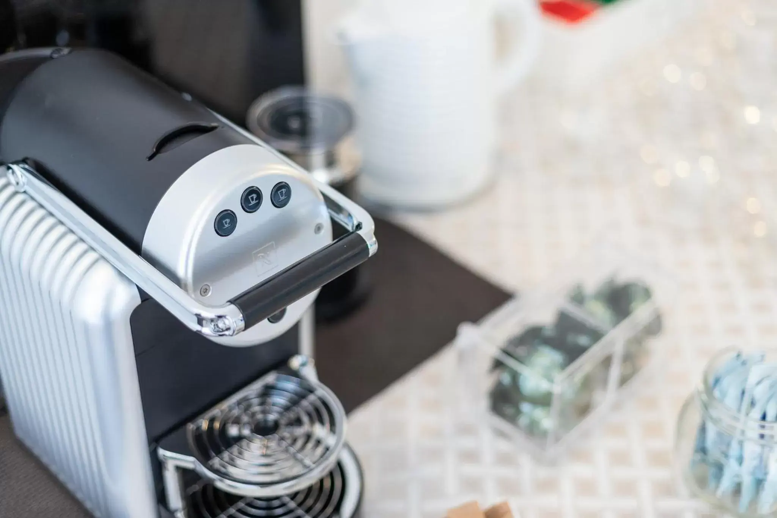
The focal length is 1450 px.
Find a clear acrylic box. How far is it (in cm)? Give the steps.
Pixel: (564, 349)
Edges: (467, 418), (664, 272)
Span in the image = √((664 − 467)² + (418 − 272)²) = 245 px
Actual span ≈ 20.6 cm
Depth = focal length × actual span ÷ span in the image = 1450 × 20.6 ÷ 245 = 121.9 cm
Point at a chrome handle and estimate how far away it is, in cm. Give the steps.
Pixel: (148, 273)
Edges: (11, 182), (372, 254)
Span in the image = √((372 − 11)² + (254 − 182)²) = 368 px
Actual span ≈ 23.6 cm
Depth = focal length × actual span ÷ span in the image = 1450 × 23.6 ÷ 368 = 93.0 cm
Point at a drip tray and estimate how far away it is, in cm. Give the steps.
Pixel: (258, 442)
Edges: (165, 482), (342, 406)
Span in the image = √((342 − 165)² + (482 − 406)²) = 193 px
Actual span ≈ 13.8 cm
Depth = focal length × actual span ÷ span in the image = 1450 × 13.8 ÷ 193 = 103.7 cm
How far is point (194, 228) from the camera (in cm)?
91.3
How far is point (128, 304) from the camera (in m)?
0.928
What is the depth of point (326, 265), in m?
0.942
